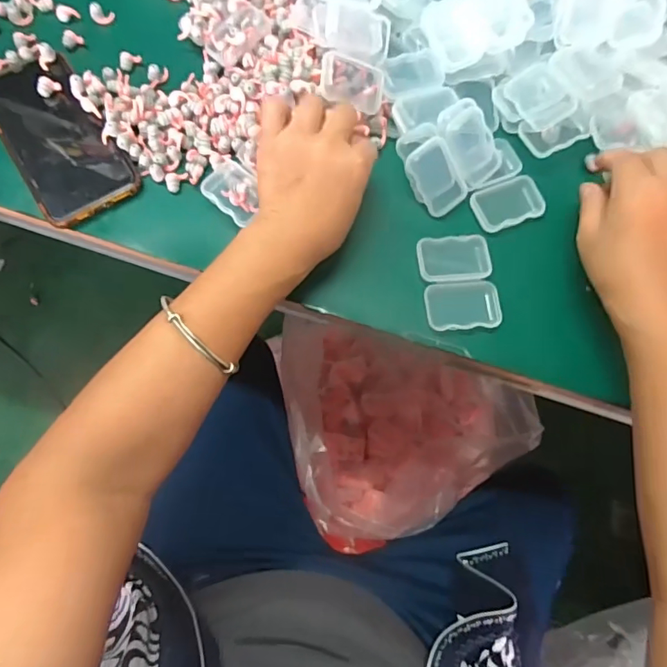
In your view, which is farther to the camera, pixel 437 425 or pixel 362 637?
pixel 437 425

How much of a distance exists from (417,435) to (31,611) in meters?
0.622

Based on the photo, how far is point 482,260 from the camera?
39.5 cm

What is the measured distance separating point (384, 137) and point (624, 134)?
0.199m

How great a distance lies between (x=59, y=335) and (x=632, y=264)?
1.220 m

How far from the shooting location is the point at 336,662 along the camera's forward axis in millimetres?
319

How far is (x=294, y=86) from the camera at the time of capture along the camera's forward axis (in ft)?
1.286

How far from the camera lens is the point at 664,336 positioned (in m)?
0.326

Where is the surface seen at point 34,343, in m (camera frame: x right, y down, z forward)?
(-0.720, 0.026, 1.128)

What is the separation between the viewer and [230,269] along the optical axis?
0.310 m

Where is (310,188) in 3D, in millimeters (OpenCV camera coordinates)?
(-16, -94, 327)

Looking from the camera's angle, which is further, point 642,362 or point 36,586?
point 642,362

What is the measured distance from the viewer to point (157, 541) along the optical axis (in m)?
0.446

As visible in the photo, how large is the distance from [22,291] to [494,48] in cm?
106.9

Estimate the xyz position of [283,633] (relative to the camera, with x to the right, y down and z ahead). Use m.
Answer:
(-0.036, 0.214, 0.339)

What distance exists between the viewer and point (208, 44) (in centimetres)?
42.3

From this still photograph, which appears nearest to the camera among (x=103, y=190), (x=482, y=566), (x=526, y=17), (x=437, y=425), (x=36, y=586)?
(x=36, y=586)

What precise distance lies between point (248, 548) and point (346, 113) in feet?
1.363

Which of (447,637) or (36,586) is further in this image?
(447,637)

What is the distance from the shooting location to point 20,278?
3.516ft

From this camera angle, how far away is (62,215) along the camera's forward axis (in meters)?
0.371

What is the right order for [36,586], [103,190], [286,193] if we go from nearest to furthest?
[36,586] < [286,193] < [103,190]

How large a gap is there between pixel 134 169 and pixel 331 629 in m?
0.391
